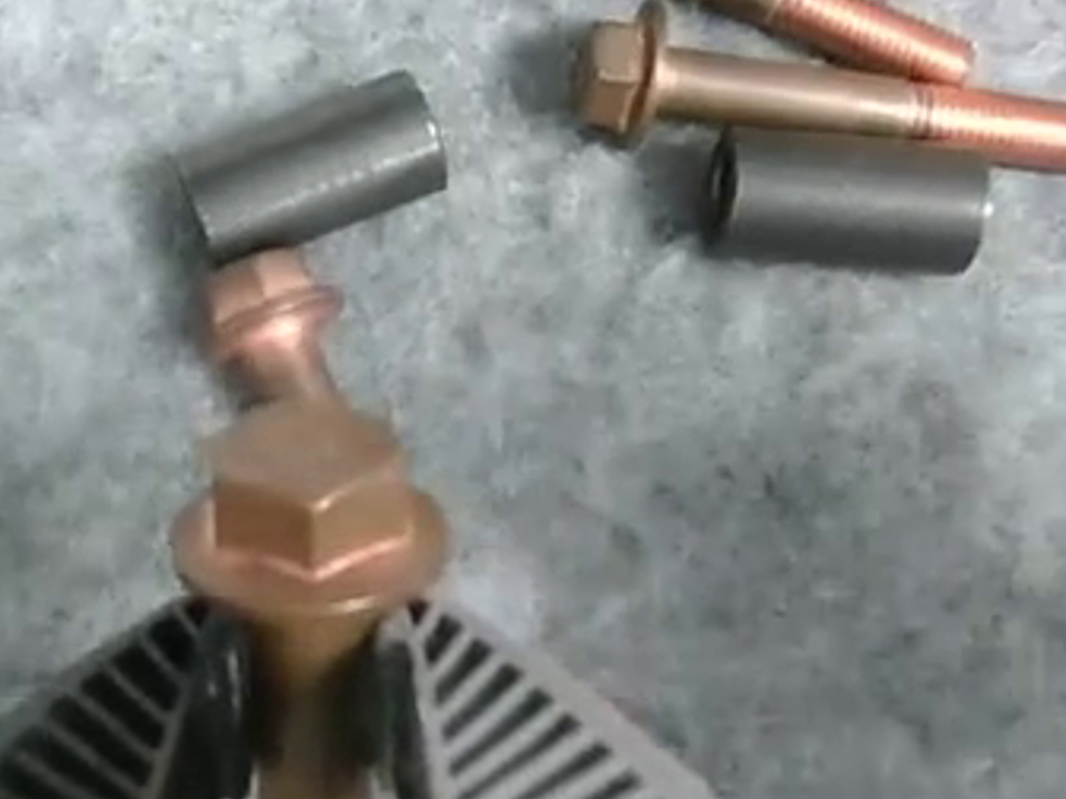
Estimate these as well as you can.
Q: Report the longest visible dimension of the dark sleeve. Give it in centimetres. Tell me briefly.
A: It's 3.5 cm long.
Q: How wide is the dark sleeve where the fingers would close on it? Give it in centimetres. Tell me briefly.
A: 1.8 cm wide.
Q: Pick the farther one: the dark sleeve or the copper bolt. Tell me briefly.
A: The dark sleeve is deeper.
